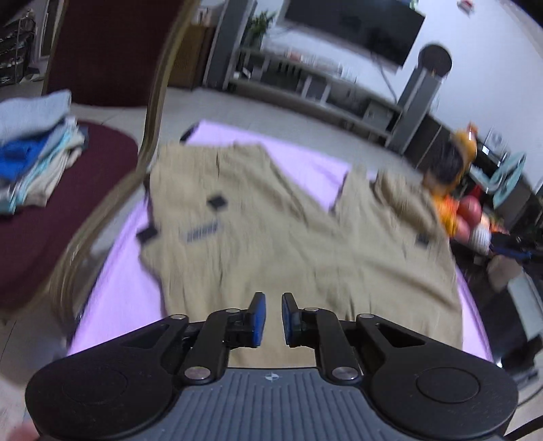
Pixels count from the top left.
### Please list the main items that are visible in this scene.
The scene contains a garment spread on a covered surface, a chair with folded fabric on it, a dark screen in the background, and a black gripper.

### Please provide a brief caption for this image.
Beige garment laid out before a robotic gripper

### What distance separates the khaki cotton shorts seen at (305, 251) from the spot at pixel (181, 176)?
9.1 inches

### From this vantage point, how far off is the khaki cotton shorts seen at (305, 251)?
14.0 inches

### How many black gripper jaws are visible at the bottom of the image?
There are two black gripper jaws visible.

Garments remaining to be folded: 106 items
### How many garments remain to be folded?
106 items

